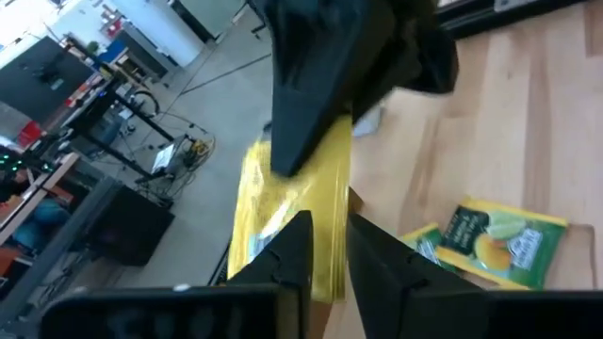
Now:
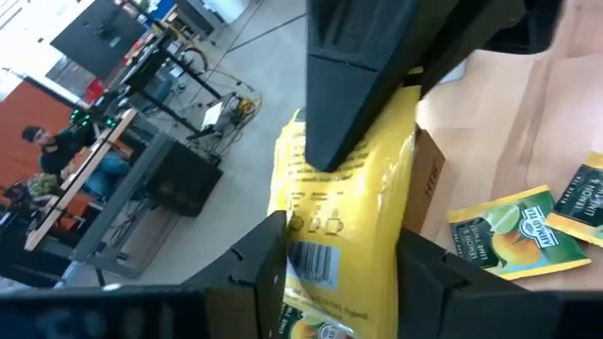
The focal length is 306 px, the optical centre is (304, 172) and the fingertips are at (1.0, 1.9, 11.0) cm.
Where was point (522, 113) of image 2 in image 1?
[420, 161]
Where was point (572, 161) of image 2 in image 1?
[452, 202]
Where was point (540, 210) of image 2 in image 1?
[431, 244]
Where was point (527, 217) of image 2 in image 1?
[422, 250]
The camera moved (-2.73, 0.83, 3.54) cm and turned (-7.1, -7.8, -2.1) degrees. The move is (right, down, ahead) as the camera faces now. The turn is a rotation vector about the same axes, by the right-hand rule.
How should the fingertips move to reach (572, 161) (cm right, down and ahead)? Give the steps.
In image 1: (452, 202)
Lens distortion: small
Corrected for the turn = (452, 202) rotated by (7.1, 7.8, 2.1) degrees = (506, 171)
Shift in x = 506 − 572 = -66 px
Pixels from centre = 506 − 304 = 202 px
Depth = (focal length × move right − pixels from centre × move ahead) ÷ shift = (306 × (-2.73) − 202 × 3.54) ÷ (-66) = (-835.38 − 715.08) ÷ (-66) = -1550.46 ÷ (-66) = 23.5 cm
Right of the camera ≈ 20.9 cm
Down from the camera ≈ -0.8 cm
Offset = (right, down, depth) − fingertips = (20.9, -0.8, 23.5) − (1.0, 1.9, 11.0) = (19.9, -2.7, 12.5) cm
Between the fingers? no
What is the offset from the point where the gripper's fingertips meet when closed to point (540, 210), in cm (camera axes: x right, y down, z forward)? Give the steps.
In image 1: (431, 244)
Lens distortion: small
Corrected for the turn = (431, 244) rotated by (7.1, 7.8, 2.1) degrees = (477, 214)
Shift in x = 477 − 540 = -63 px
Pixels from centre = 477 − 304 = 173 px
Depth = (focal length × move right − pixels from centre × move ahead) ÷ shift = (306 × (-2.73) − 173 × 3.54) ÷ (-63) = (-835.38 − 612.42) ÷ (-63) = -1447.8 ÷ (-63) = 23.0 cm
Right of the camera ≈ 18.0 cm
Down from the camera ≈ 2.9 cm
Offset = (right, down, depth) − fingertips = (18.0, 2.9, 23.0) − (1.0, 1.9, 11.0) = (17.0, 1.0, 12.0) cm
Between the fingers? no
